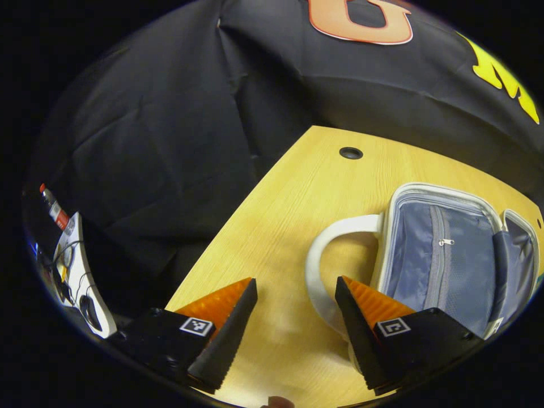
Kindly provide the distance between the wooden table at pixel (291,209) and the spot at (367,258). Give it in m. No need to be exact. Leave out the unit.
0.13
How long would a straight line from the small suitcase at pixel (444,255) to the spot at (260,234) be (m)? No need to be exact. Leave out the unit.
0.24
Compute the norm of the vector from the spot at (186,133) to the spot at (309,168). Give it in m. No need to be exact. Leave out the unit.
0.34
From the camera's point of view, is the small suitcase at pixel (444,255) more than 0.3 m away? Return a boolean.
false
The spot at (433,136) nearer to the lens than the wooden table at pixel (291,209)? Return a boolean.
false
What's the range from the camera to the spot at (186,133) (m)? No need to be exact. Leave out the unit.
0.40
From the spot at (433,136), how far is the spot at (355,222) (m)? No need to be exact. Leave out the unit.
0.43
